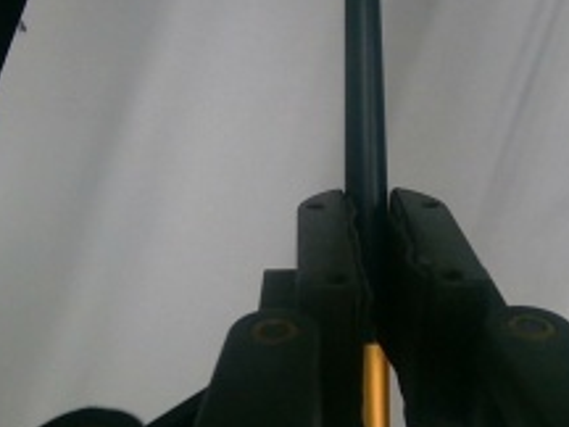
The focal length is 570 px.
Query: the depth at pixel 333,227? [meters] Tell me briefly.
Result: 0.084 m from the camera.
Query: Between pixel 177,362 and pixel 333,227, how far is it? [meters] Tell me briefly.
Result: Looks like 0.156 m.
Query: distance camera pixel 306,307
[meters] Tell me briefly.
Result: Somewhere near 0.071 m.
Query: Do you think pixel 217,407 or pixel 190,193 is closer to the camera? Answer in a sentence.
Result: It's pixel 217,407.
